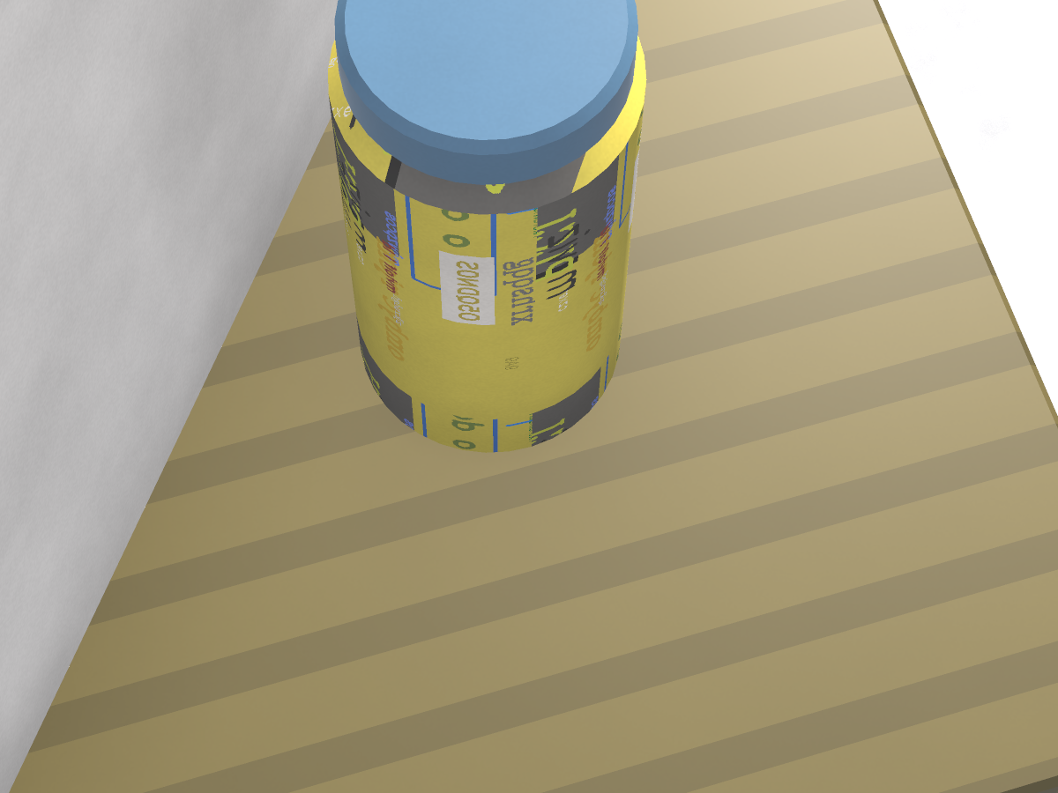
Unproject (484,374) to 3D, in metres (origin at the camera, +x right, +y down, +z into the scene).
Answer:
(-0.010, -0.005, 0.520)

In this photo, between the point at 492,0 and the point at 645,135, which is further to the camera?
the point at 645,135

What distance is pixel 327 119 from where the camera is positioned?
0.601 meters

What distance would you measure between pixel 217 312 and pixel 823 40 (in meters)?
0.173

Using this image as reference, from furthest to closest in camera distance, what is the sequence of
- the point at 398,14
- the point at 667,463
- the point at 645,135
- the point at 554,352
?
the point at 645,135
the point at 667,463
the point at 554,352
the point at 398,14

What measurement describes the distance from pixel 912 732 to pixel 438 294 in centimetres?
15.0

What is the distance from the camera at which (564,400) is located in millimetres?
545

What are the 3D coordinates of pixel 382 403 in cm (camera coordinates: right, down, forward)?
(-3.5, 0.2, 57.1)

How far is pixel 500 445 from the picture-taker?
21.88 inches

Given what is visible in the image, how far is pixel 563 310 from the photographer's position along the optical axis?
0.502 metres

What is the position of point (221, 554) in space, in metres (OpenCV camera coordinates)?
(-0.071, 0.037, 0.554)

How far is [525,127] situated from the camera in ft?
1.444

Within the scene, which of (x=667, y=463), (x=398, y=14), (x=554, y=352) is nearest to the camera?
(x=398, y=14)

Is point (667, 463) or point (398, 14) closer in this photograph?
point (398, 14)

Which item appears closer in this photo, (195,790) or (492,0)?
(492,0)

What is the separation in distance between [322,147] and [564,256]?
138mm

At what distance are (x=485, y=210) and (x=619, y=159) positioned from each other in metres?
0.029

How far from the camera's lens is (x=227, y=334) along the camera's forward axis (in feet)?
1.895

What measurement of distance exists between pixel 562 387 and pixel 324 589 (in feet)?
0.239

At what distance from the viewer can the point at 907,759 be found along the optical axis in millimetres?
536

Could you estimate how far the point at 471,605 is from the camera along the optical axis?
550 mm

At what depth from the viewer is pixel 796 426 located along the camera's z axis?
56.9 centimetres

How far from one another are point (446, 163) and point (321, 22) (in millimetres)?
135
